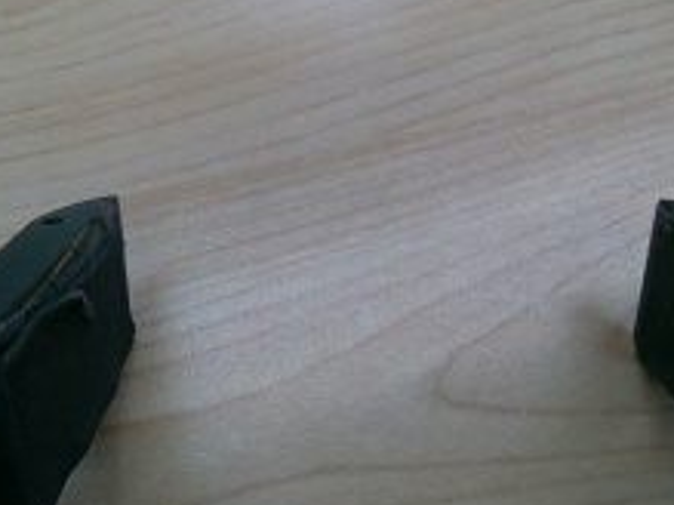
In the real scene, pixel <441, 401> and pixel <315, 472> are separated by 2.1 centimeters, point to point.
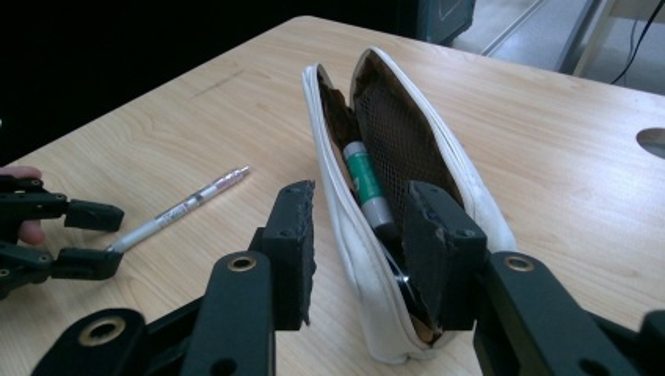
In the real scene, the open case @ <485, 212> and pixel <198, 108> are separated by 38.4 centimeters, point to point.
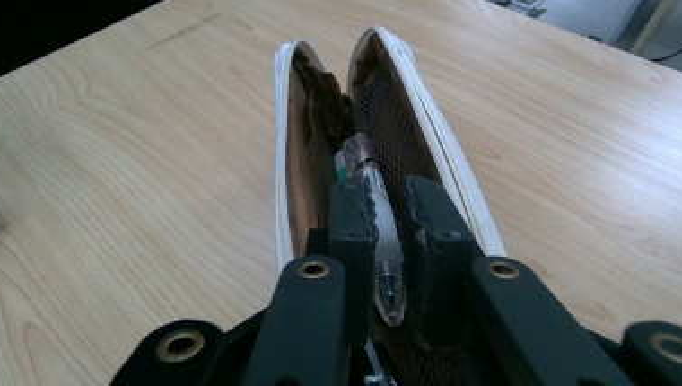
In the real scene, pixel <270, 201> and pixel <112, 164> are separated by 13.1 centimeters, point to point.
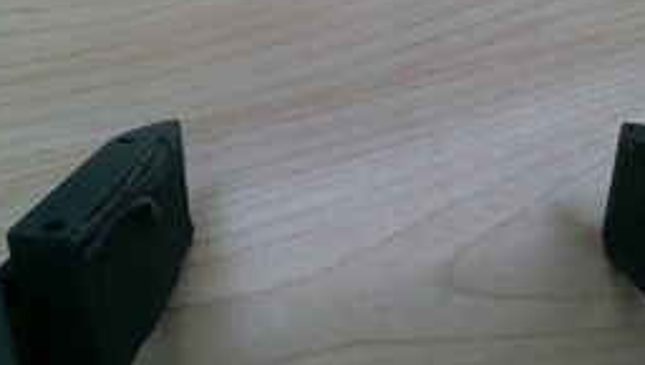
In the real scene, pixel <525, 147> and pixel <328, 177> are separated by 4.0 centimeters, point to point.
